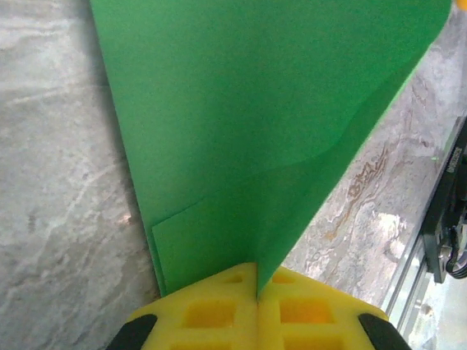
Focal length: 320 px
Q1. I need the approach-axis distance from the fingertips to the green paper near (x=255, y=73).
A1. 0.017 m

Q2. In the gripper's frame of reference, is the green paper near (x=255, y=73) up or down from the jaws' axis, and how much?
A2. 0.056 m up

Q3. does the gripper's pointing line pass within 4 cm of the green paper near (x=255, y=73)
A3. No

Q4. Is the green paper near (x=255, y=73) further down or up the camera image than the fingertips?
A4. Up

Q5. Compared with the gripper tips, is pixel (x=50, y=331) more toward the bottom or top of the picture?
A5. Bottom

